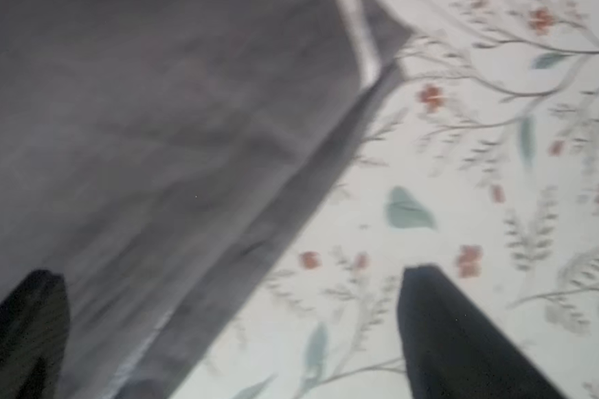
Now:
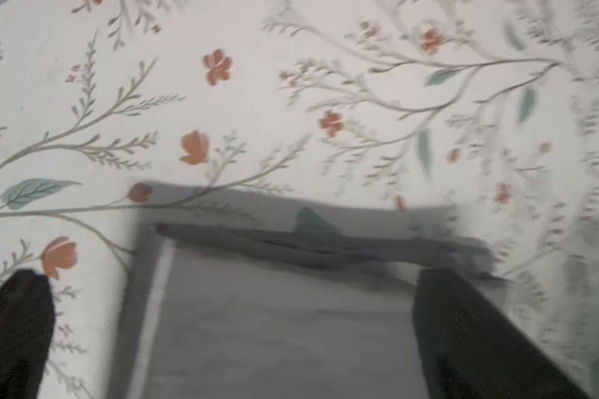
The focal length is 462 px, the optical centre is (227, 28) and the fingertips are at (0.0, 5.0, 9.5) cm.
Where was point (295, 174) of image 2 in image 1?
[390, 148]
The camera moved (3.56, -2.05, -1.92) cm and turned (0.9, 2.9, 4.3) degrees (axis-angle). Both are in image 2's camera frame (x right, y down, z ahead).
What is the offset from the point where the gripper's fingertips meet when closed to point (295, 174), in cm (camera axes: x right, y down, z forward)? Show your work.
Match in image 1: (390, 148)
Lens distortion: small
With the camera's turn undone = (390, 148) rotated by (-0.9, -2.9, -4.3) degrees = (373, 142)
Shift in x = 373 − 295 = 78 px
Pixels from centre = 373 − 227 = 146 px
Depth = (focal length × move right − pixels from centre × move ahead) ÷ shift = (462 × 3.56 − 146 × (-1.92)) ÷ 78 = (1644.72 − (-280.32)) ÷ 78 = 1925.04 ÷ 78 = 24.7 cm
Right of the camera ≈ 3.6 cm
Down from the camera ≈ 7.3 cm
From the fingertips = (right, down, depth) − fingertips = (3.6, 7.3, 24.7) − (0.0, 5.0, 9.5) = (3.6, 2.3, 15.2) cm
Is that point where the fingertips would close? no
